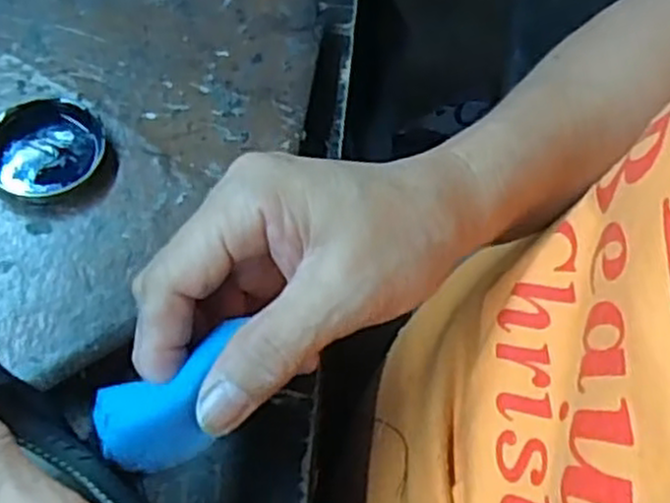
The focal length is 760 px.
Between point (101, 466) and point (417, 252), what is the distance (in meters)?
0.12

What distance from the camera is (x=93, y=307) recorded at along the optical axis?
0.29m

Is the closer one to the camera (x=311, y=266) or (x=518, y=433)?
(x=311, y=266)

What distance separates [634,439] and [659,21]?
0.21 m

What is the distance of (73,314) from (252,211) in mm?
103

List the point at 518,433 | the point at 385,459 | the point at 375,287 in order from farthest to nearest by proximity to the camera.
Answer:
the point at 385,459, the point at 518,433, the point at 375,287

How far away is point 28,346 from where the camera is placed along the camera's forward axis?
286mm

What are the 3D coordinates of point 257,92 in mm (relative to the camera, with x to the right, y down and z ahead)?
(-37, -76, 352)

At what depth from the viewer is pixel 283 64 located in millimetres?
359

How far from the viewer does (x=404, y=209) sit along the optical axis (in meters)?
0.24

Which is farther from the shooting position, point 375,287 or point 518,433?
point 518,433

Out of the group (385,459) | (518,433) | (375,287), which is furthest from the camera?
(385,459)

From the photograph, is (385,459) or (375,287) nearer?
(375,287)

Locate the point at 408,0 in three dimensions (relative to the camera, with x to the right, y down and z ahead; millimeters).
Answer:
(136, -465, 1374)

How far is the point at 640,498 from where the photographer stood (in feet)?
0.64

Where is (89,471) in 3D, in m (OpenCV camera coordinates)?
(-0.073, 0.064, 0.225)

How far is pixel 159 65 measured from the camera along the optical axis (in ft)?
1.16

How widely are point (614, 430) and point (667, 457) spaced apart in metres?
0.02

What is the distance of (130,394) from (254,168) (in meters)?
0.08

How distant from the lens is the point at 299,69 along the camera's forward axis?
359 millimetres

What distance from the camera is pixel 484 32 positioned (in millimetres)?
1377

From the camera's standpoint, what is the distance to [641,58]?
0.32 m

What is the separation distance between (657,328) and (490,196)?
0.08 metres
